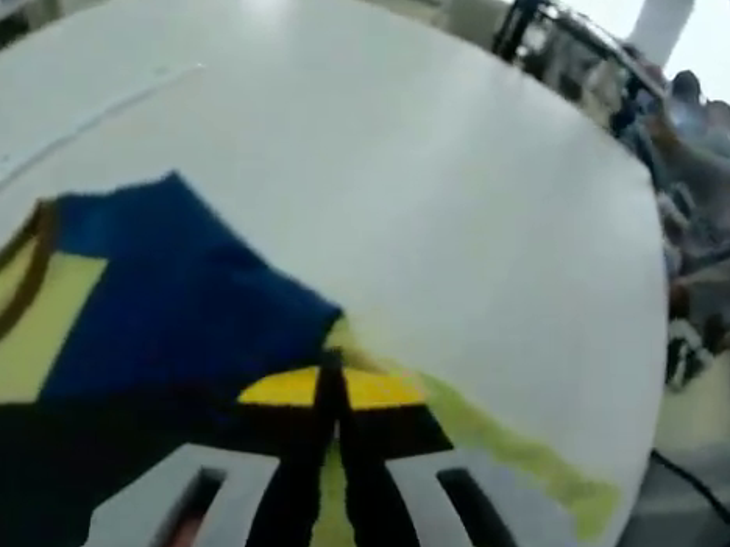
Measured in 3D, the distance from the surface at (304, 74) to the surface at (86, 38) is 41.3 centimetres.
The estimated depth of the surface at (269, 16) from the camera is 37.5 centimetres.
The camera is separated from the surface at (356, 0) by 49.3 centimetres.
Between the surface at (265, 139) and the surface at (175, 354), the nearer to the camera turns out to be the surface at (175, 354).
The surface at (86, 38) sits 28.1 centimetres from the camera.
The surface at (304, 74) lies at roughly 29.3 centimetres from the camera.
